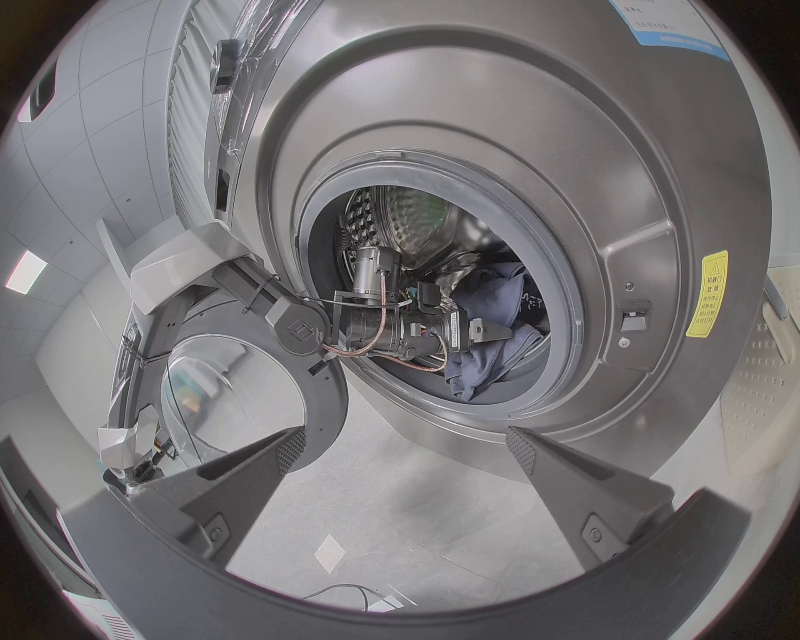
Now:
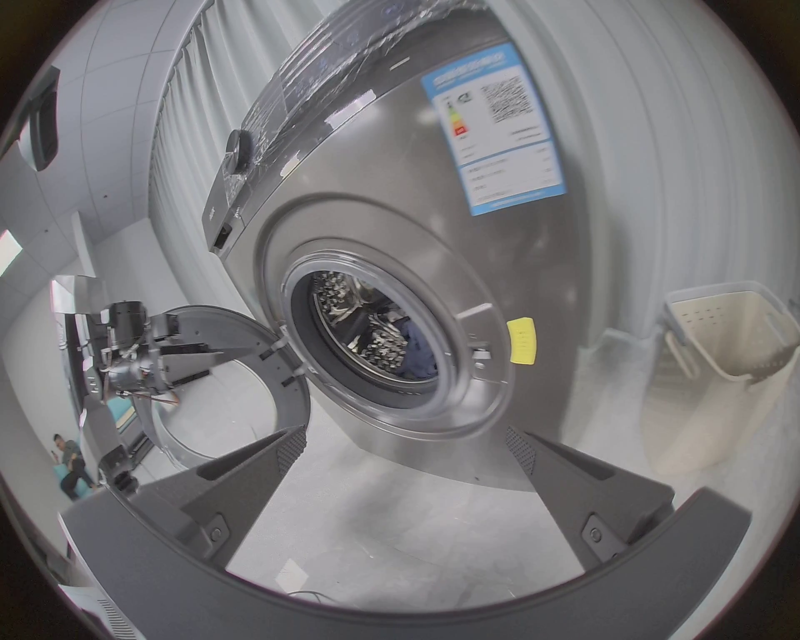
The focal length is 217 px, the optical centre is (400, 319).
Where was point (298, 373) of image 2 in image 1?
[329, 356]
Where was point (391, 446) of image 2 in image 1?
[443, 439]
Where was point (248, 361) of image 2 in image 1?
[265, 344]
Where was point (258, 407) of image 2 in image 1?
[283, 400]
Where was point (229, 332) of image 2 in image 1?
[239, 310]
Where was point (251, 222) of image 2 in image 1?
[247, 154]
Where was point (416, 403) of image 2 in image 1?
[487, 396]
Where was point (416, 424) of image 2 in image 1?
[486, 423]
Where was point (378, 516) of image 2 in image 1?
[426, 519]
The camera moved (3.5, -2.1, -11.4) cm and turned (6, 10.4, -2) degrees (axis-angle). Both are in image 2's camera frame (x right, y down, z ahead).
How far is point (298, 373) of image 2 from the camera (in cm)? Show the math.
In image 1: (329, 356)
Lens distortion: too large to triangulate
Estimated depth ≈ 43.3 cm
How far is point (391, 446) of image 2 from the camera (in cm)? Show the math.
In image 1: (443, 439)
Lens distortion: too large to triangulate
Estimated depth ≈ 52.2 cm
